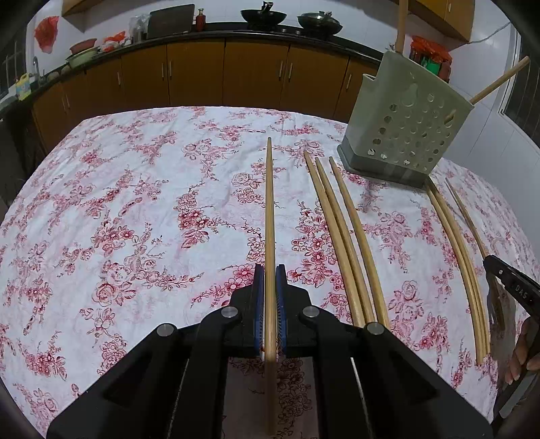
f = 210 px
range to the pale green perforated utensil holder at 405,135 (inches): 7
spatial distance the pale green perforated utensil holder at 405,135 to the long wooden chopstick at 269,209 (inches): 7
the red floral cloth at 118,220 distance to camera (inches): 6
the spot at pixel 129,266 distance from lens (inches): 5
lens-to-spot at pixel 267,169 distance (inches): 8
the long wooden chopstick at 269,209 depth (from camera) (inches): 6
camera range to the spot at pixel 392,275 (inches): 6
